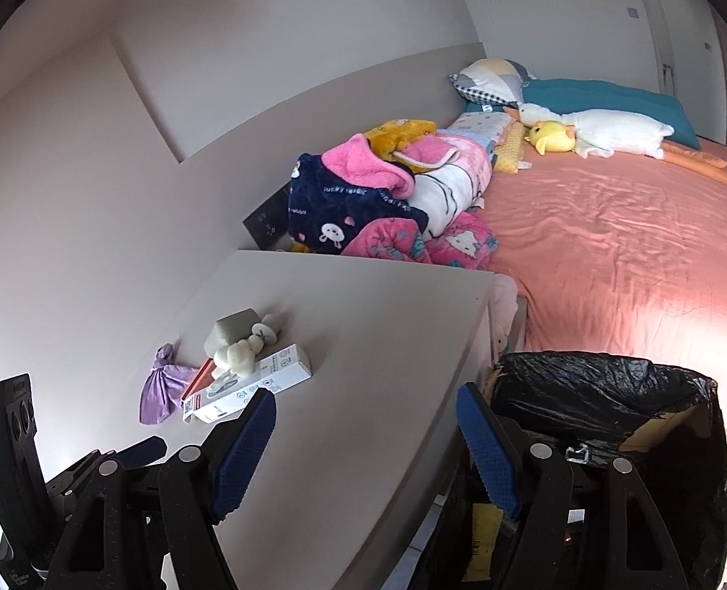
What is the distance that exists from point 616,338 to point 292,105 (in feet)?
3.11

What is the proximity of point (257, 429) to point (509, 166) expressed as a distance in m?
1.18

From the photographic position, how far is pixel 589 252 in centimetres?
61.5

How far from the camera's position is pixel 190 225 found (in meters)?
0.51

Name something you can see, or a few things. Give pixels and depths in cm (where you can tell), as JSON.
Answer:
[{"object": "dark panel", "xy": [268, 218], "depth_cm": 64.3}, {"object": "black-lined bin", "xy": [611, 411], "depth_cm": 27.9}, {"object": "pink bed", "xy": [616, 255], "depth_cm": 57.7}, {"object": "carton", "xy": [250, 384]}]

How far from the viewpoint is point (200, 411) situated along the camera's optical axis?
28.4 centimetres

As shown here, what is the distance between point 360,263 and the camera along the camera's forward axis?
400 millimetres

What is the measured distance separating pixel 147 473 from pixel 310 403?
21.7 cm

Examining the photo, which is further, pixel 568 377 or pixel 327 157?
pixel 327 157

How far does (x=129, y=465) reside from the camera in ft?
0.48

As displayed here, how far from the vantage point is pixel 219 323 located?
0.33m

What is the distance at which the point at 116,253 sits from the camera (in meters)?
0.40

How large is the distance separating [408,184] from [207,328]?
42.9 cm

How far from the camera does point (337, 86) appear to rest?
0.73 metres

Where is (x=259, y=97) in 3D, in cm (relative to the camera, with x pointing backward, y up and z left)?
(-56.1, 44.8, 23.2)

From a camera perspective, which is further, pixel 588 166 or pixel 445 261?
pixel 588 166

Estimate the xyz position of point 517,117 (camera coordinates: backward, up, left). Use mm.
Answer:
(-1183, 881, -745)

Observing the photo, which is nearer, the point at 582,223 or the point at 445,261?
the point at 445,261
